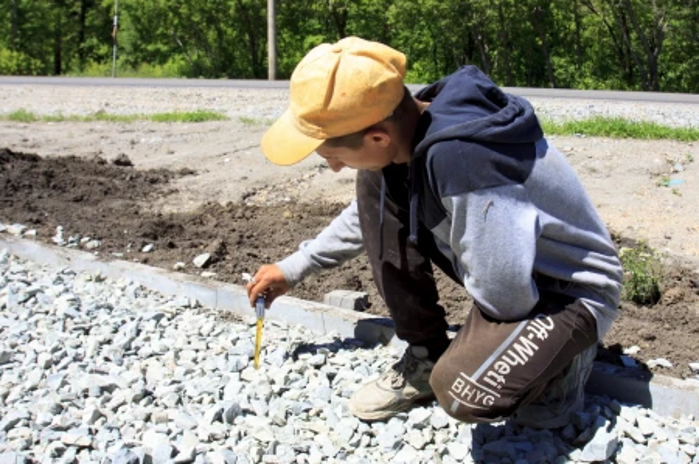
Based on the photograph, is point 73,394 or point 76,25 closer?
point 73,394

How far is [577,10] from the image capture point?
3080cm

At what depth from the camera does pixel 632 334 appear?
3708 millimetres

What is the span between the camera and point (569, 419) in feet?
9.46

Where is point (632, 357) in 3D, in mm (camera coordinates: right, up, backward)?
(1178, -523, -3443)

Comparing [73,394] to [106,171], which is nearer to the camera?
[73,394]

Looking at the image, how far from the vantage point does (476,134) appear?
238 centimetres

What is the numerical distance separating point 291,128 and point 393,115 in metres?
0.34

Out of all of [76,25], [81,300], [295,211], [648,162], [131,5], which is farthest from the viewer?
[76,25]

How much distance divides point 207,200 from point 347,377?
3843 millimetres

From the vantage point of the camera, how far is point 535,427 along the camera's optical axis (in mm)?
2884

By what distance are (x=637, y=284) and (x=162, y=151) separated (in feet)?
21.1

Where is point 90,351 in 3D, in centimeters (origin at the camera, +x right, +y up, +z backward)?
(-117, -54, -387)

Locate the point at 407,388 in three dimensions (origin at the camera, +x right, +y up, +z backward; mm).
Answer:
(218, -586, -3136)

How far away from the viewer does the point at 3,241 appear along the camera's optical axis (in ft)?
18.3

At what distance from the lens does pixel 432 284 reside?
10.2 ft

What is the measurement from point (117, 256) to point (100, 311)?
962 mm

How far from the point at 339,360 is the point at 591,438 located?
1212 millimetres

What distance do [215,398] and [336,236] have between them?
2.60 ft

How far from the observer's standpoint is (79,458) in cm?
298

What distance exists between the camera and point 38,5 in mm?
42694

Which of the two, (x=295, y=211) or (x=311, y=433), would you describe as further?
(x=295, y=211)

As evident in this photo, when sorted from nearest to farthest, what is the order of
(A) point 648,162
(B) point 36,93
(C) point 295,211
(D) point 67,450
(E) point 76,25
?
(D) point 67,450, (C) point 295,211, (A) point 648,162, (B) point 36,93, (E) point 76,25
